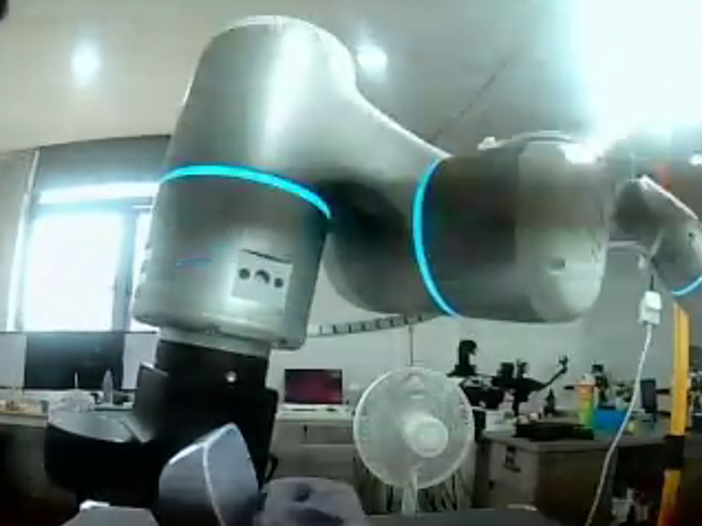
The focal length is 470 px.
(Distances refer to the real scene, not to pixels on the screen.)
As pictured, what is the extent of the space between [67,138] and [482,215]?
322.4 cm

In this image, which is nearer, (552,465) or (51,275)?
(552,465)

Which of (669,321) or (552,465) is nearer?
(552,465)

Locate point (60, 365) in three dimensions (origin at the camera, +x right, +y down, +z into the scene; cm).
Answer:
(-157.5, 48.5, 213.0)

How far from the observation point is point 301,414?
204.6 centimetres

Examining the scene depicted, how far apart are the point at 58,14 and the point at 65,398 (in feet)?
6.23

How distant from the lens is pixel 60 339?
2180 mm

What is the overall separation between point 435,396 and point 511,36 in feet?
5.92

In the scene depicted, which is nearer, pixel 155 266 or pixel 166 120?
pixel 155 266

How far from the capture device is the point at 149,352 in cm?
228.0

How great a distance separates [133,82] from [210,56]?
248.9 centimetres

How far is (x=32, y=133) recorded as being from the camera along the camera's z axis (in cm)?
249.5

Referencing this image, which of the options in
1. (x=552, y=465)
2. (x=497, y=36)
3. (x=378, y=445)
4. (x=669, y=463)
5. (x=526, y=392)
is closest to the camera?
(x=669, y=463)

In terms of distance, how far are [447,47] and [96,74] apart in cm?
180.7

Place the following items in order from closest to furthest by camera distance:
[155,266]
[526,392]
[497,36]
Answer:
[155,266] < [526,392] < [497,36]

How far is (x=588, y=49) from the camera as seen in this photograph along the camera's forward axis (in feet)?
6.47

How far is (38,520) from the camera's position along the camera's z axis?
6.216 ft

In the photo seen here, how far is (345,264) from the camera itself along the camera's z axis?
0.28 metres

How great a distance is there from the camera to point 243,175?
8.31 inches

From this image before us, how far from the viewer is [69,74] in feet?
6.78

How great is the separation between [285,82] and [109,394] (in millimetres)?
2328

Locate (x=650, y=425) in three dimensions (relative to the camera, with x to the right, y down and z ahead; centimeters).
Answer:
(152.0, 69.1, 187.1)

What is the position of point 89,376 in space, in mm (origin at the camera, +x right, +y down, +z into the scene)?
(-1399, 552, 2151)
